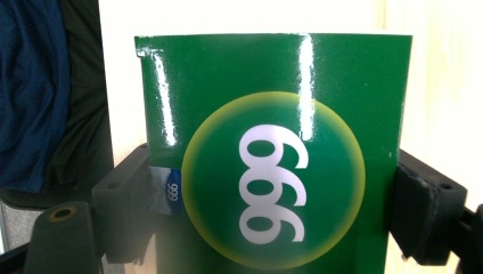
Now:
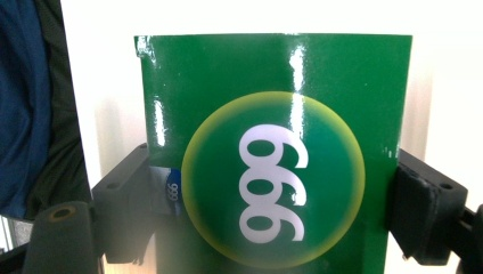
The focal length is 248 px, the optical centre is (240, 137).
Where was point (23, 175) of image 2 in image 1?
[44, 144]
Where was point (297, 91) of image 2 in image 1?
moved
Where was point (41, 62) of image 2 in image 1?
[62, 45]
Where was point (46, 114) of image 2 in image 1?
[65, 90]
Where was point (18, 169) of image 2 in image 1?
[40, 139]
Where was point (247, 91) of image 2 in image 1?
moved
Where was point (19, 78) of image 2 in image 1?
[44, 58]
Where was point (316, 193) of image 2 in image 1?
moved
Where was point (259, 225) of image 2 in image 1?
moved
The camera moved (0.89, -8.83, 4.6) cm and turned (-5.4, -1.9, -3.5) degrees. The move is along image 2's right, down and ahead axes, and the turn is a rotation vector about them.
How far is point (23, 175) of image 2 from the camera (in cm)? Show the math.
In image 1: (44, 144)
Lens distortion: small
Corrected for the turn = (44, 144) rotated by (5.4, 1.9, 3.5) degrees = (57, 109)
Shift in y = 109 - 175 = -66 px
Pixels from centre = 109 - 137 = -28 px
Depth = (focal length * move down - pixels from centre * move ahead) / shift = (248 * (-8.83) - (-28) * 4.6) / (-66) = (-2189.84 - (-128.8)) / (-66) = -2061.04 / (-66) = 31.2 cm
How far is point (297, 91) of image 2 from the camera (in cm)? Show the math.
In image 1: it moved, so can't triangulate
Estimated depth ~ 7.1 cm
